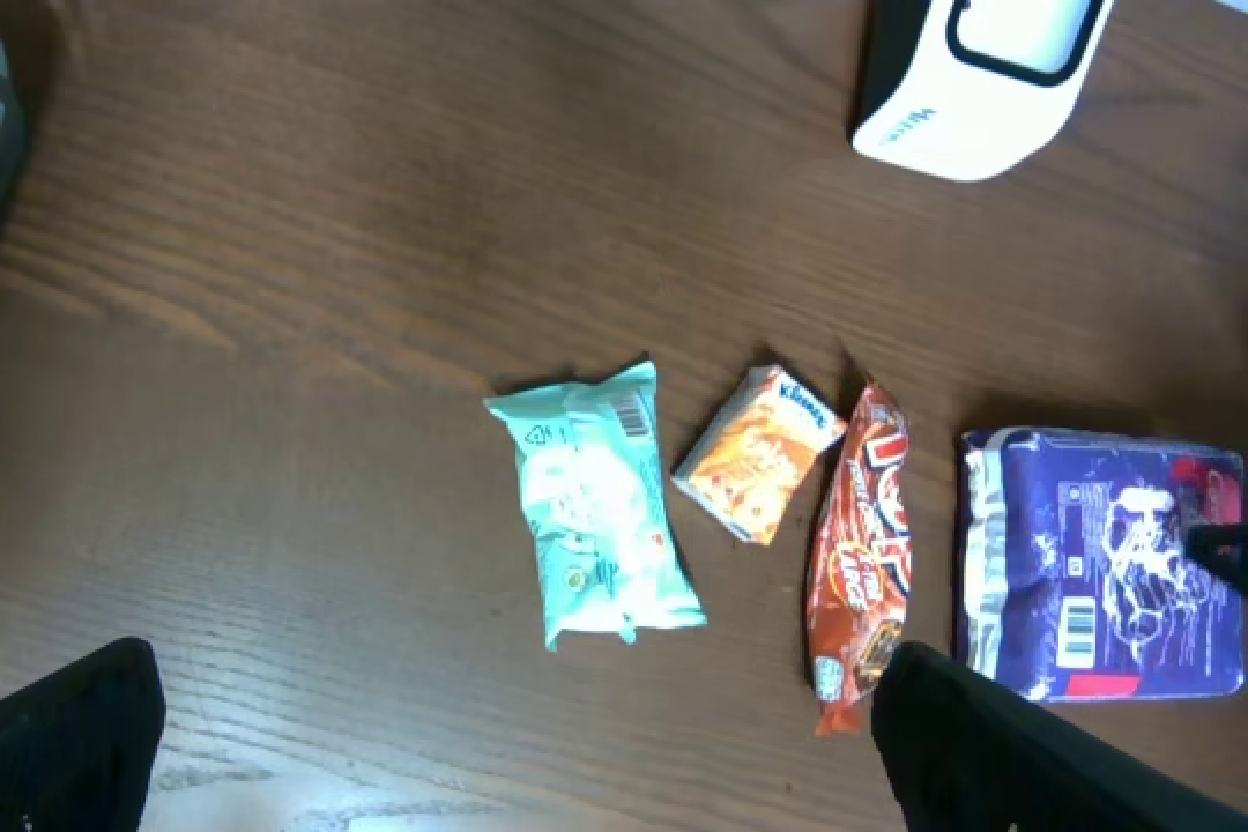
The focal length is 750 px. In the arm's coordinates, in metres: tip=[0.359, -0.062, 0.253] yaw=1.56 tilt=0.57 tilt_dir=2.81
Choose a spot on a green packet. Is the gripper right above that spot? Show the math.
Green packet: pixel (583, 426)
Where the gripper would land: (400, 534)
Offset right in the picture ≈ 0.079 m
Offset up in the picture ≈ 0.051 m
Picture right, in the arm's axes = (cos(yaw), sin(yaw)) = (cos(1.56), sin(1.56)) = (0.011, 1.000)
Picture up, in the arm's axes = (-sin(yaw), cos(yaw)) = (-1.000, 0.011)
Move = offset right · picture right + offset up · picture up = 0.079 · (0.011, 1.000) + 0.051 · (-1.000, 0.011) = (-0.050, 0.080) m
Goal = tip + move = (0.359, -0.062) + (-0.050, 0.080) = (0.309, 0.018) m
Distance to move = √((-0.050)² + 0.080²) = 0.094 m
Lined up (within 0.02 m)? 0.094 ≥ 0.02, so no
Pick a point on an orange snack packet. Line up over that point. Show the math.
Orange snack packet: pixel (773, 428)
Where the gripper would land: (400, 534)
Offset right in the picture ≈ 0.169 m
Offset up in the picture ≈ 0.051 m
Picture right, in the arm's axes = (cos(yaw), sin(yaw)) = (cos(1.56), sin(1.56)) = (0.011, 1.000)
Picture up, in the arm's axes = (-sin(yaw), cos(yaw)) = (-1.000, 0.011)
Move = offset right · picture right + offset up · picture up = 0.169 · (0.011, 1.000) + 0.051 · (-1.000, 0.011) = (-0.049, 0.170) m
Goal = tip + move = (0.359, -0.062) + (-0.049, 0.170) = (0.310, 0.108) m
Distance to move = √((-0.049)² + 0.170²) = 0.177 m
Lined up before the move (within 0.02 m)? 0.177 ≥ 0.02, so no
